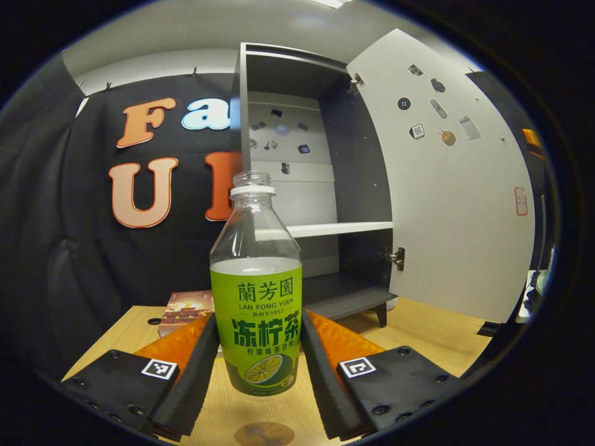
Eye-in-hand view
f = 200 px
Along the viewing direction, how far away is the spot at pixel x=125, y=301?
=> 0.20 meters
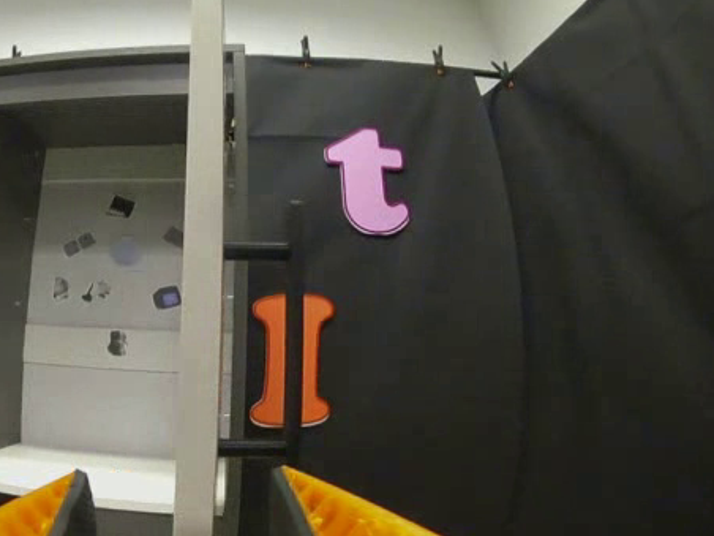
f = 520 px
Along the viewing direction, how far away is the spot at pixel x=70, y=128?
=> 0.67 meters
